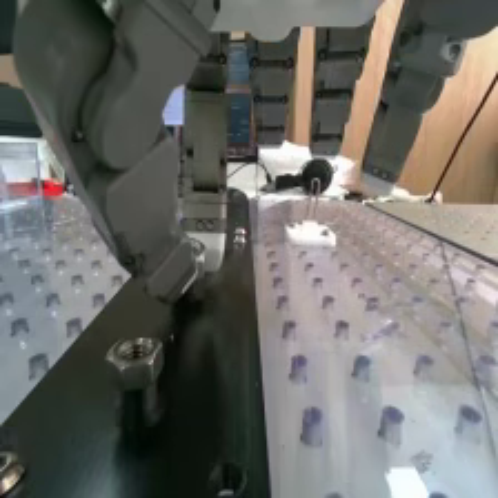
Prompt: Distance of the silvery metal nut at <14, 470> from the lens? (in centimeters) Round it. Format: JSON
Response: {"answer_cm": 7}

